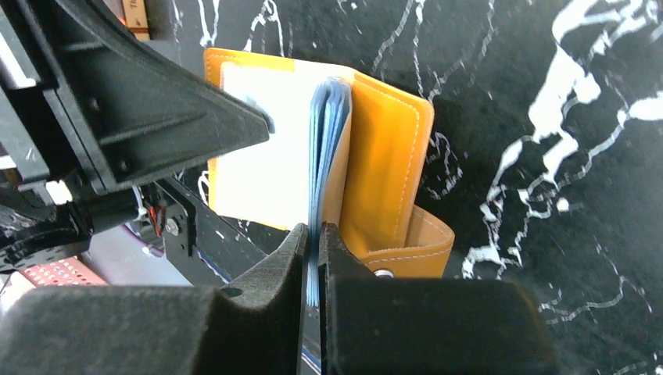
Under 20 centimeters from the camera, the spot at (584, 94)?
yep
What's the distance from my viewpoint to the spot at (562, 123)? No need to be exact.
12 centimeters
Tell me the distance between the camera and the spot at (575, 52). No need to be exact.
11 centimeters
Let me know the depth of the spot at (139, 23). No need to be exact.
26 centimeters
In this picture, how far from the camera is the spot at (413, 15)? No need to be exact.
14 centimeters
